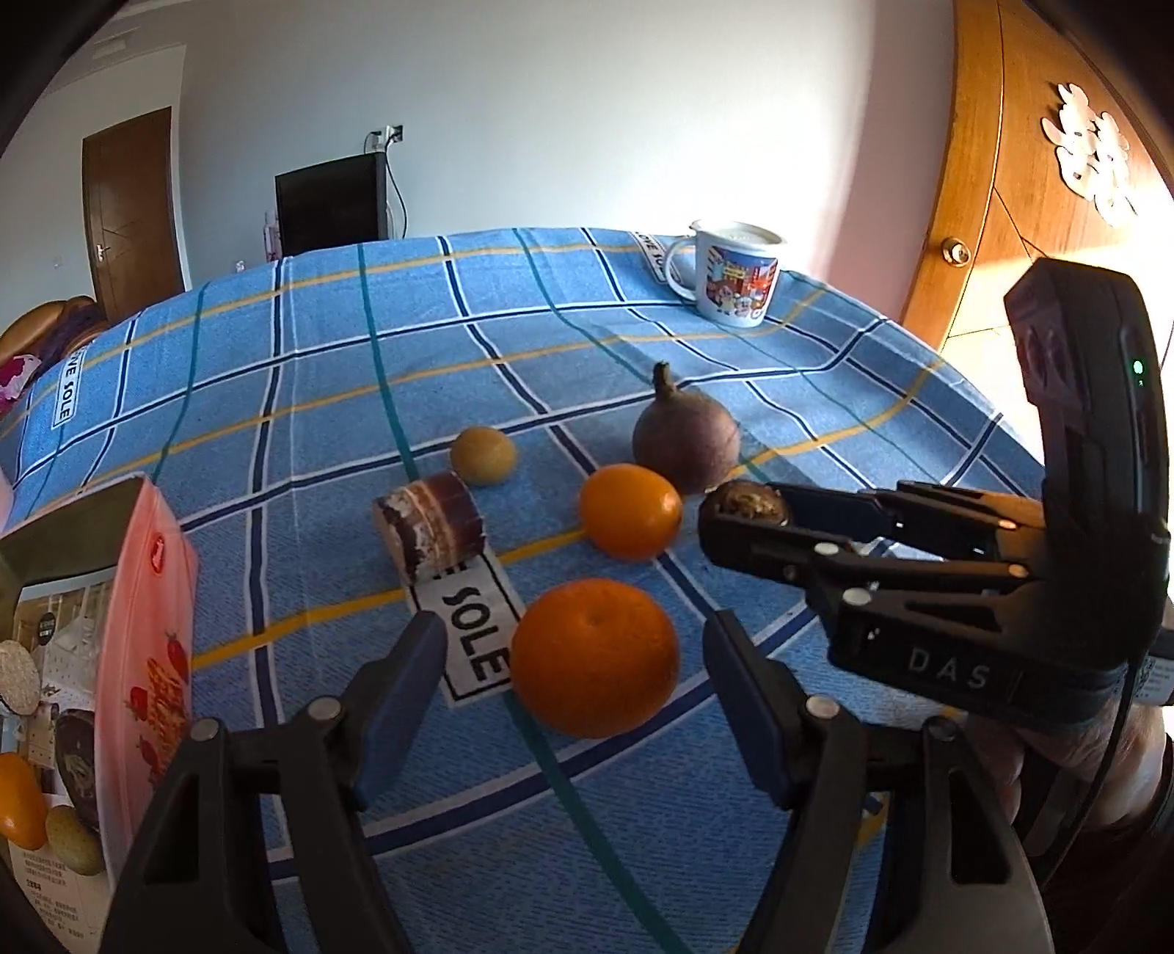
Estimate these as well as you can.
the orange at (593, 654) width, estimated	0.045 m
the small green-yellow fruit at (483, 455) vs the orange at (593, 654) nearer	The orange
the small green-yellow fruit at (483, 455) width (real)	0.029 m
